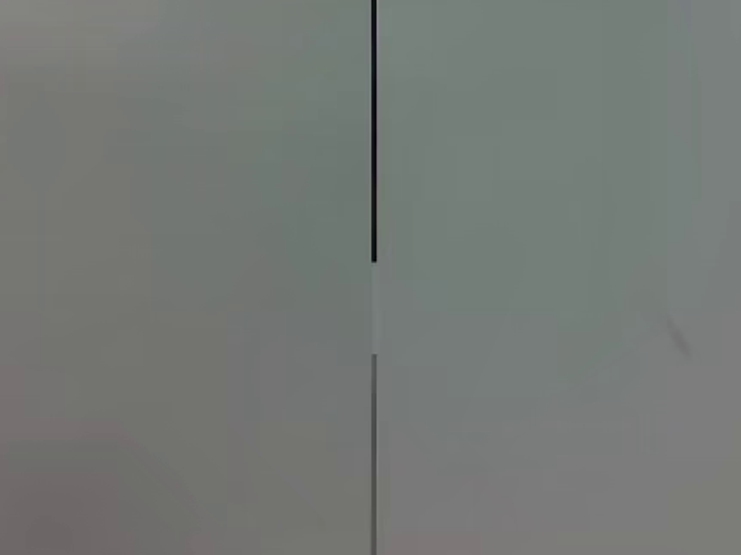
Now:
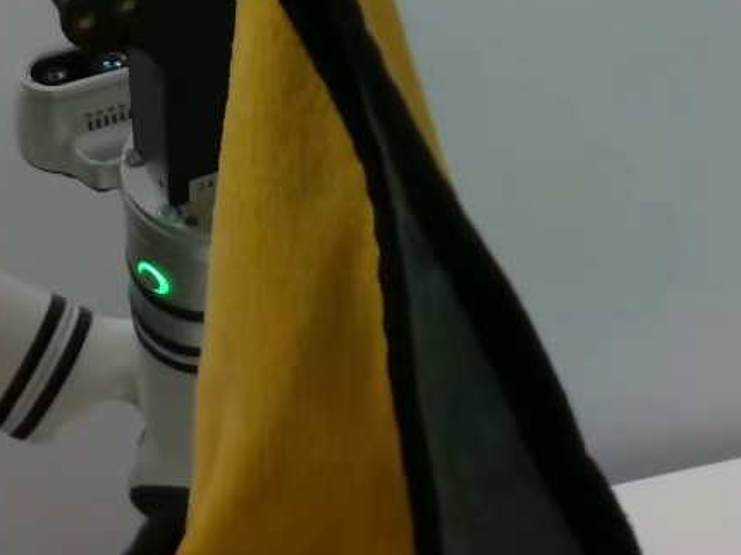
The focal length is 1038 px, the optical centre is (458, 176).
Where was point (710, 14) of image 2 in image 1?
[720, 476]
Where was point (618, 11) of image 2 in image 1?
[630, 457]
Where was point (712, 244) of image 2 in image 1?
out of view
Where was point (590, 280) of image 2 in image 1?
out of view
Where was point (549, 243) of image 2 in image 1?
out of view
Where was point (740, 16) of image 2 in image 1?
out of view
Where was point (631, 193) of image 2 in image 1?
out of view
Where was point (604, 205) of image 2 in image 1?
out of view
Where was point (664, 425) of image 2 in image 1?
out of view
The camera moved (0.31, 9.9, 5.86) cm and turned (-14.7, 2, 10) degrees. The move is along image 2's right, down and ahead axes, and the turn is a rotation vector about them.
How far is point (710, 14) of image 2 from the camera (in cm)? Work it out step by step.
Same point in image 1: (720, 476)
Lens distortion: small
Corrected for the turn = (720, 476) rotated by (14.7, -2, -10) degrees = (697, 157)
Shift in y = 157 - 14 = 143 px
Pixels from centre = 157 - 176 = -19 px
Depth = (focal length * move down - pixels from centre * move ahead) / shift = (1038 * 9.9 - (-19) * 5.86) / 143 = (10276.2 - (-111.34)) / 143 = 10387.54 / 143 = 72.6 cm
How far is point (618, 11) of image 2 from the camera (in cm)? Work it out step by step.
Same point in image 1: (630, 457)
Lens distortion: small
Corrected for the turn = (630, 457) rotated by (14.7, -2, -10) degrees = (610, 155)
Shift in y = 155 - 11 = 144 px
Pixels from centre = 155 - 176 = -21 px
Depth = (focal length * move down - pixels from centre * move ahead) / shift = (1038 * 9.9 - (-21) * 5.86) / 144 = (10276.2 - (-123.06)) / 144 = 10399.26 / 144 = 72.2 cm
